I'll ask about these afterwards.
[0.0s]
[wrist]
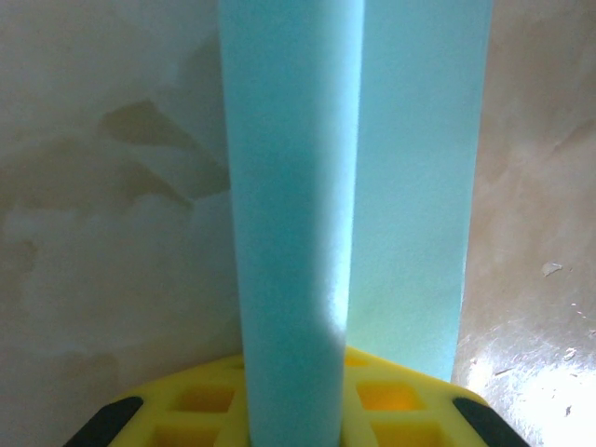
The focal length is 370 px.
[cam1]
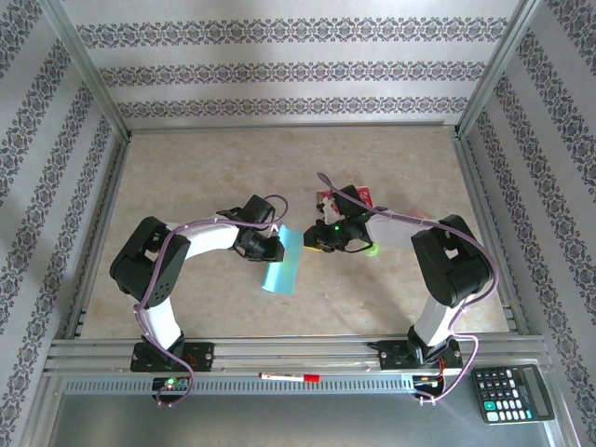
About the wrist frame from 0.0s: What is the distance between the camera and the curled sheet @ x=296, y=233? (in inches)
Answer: The distance from the camera to the curled sheet @ x=296, y=233 is 1.8 inches.
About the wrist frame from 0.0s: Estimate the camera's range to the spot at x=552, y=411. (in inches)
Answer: The spot at x=552, y=411 appears at a camera distance of 6.6 inches.
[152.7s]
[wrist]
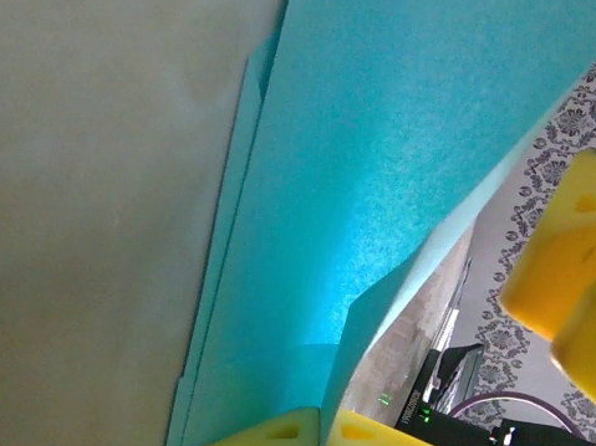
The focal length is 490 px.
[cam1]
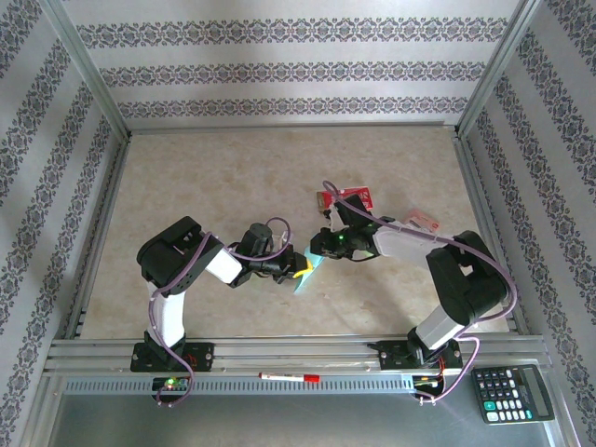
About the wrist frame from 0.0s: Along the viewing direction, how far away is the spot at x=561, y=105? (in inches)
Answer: Measured from the camera, the spot at x=561, y=105 is 4.3 inches away.
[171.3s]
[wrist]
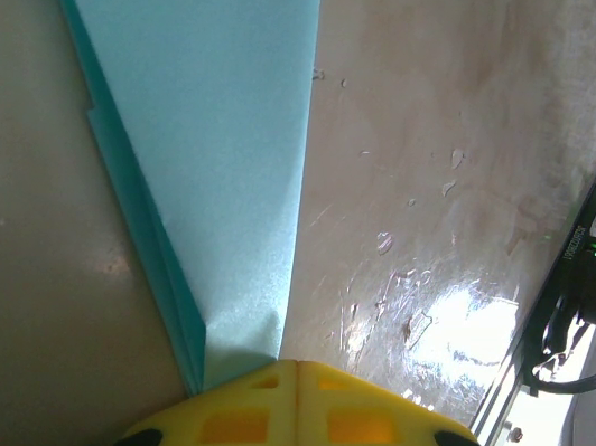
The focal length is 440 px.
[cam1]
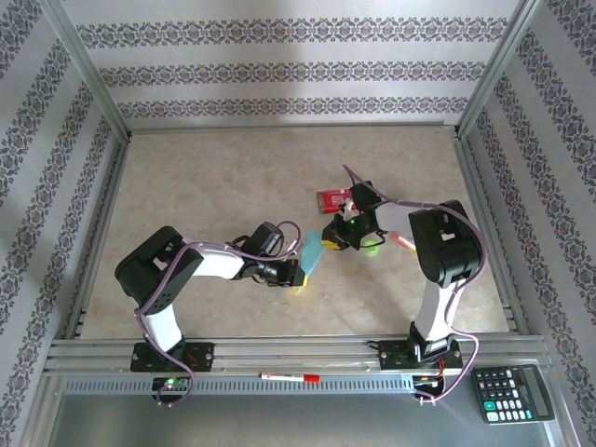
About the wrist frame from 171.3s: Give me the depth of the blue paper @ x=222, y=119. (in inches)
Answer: The blue paper @ x=222, y=119 has a depth from the camera of 2.6 inches.
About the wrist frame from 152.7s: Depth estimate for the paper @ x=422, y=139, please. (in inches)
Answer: Along the camera's viewing axis, the paper @ x=422, y=139 is 2.8 inches out.
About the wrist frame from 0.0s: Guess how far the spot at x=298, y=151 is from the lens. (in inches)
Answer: The distance between the lens and the spot at x=298, y=151 is 1.7 inches.
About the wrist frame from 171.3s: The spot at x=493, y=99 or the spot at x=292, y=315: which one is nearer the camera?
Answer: Out of the spot at x=493, y=99 and the spot at x=292, y=315, closest to the camera is the spot at x=292, y=315.
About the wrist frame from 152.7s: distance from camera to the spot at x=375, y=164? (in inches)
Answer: Measured from the camera, the spot at x=375, y=164 is 2.9 inches away.
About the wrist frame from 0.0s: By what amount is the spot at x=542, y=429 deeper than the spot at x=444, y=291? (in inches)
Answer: The offset in depth of the spot at x=542, y=429 relative to the spot at x=444, y=291 is 2.3 inches.
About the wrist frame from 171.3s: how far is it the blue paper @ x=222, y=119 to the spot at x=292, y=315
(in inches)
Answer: The distance from the blue paper @ x=222, y=119 to the spot at x=292, y=315 is 1.8 inches.
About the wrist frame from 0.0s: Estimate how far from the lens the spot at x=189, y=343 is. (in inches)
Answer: Looking through the camera, the spot at x=189, y=343 is about 3.1 inches away.
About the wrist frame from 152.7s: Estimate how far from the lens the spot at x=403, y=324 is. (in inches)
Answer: The depth at the spot at x=403, y=324 is 10.0 inches.
